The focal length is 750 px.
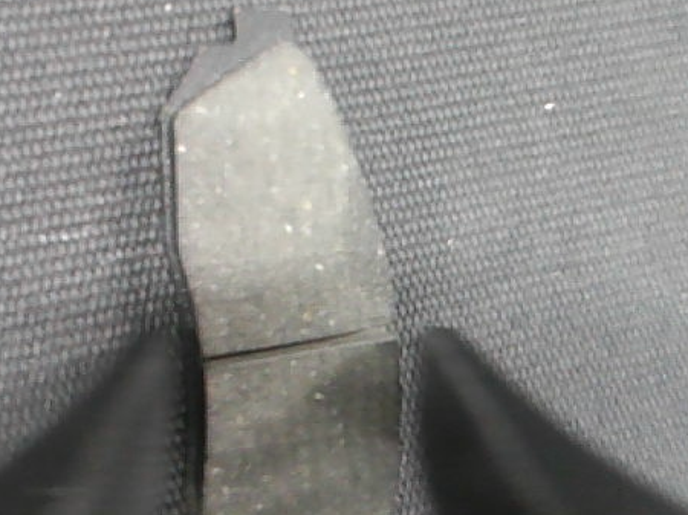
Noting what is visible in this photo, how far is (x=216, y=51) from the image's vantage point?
121mm

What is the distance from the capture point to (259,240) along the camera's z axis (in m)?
0.119

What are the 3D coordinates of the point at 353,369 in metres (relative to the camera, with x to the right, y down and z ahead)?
(0.001, 0.018, 0.122)

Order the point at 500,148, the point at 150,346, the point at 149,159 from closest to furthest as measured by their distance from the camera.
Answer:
1. the point at 150,346
2. the point at 149,159
3. the point at 500,148

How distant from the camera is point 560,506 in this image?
0.072m

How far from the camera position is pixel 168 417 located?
0.356ft

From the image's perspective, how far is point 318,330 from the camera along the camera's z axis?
0.397 feet

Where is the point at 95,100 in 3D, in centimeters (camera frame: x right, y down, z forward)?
(-4.3, -2.7, 12.7)

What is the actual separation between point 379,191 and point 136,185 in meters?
0.046

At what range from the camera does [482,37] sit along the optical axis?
0.148 meters

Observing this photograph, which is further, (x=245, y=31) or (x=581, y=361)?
(x=581, y=361)

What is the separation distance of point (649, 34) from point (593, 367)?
0.070 metres

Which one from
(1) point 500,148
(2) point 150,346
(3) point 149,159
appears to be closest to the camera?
(2) point 150,346

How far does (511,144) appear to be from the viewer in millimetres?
152

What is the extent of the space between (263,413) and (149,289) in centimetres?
3.2

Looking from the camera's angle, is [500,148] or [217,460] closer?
[217,460]

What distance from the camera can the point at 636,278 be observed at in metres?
0.164

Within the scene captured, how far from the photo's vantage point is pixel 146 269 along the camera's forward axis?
13.3cm

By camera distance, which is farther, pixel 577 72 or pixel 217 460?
pixel 577 72

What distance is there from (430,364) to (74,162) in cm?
6.9

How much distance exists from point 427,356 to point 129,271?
0.055 m

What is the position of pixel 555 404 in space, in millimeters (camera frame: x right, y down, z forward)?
(43, 30, 161)

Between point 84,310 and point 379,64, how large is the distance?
2.78 inches
